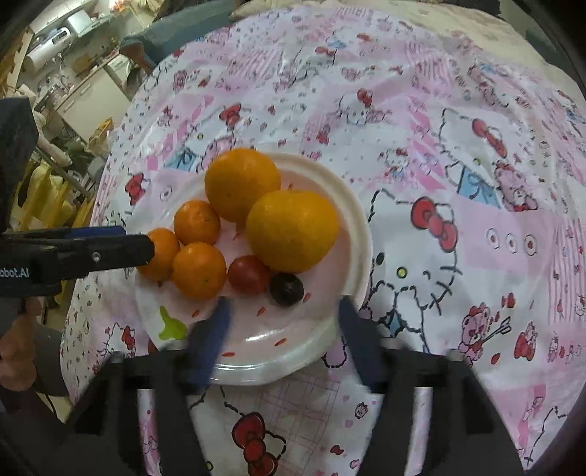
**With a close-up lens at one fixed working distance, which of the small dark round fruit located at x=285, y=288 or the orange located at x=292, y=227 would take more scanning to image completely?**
the orange

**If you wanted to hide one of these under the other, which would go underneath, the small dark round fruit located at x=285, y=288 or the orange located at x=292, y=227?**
the small dark round fruit

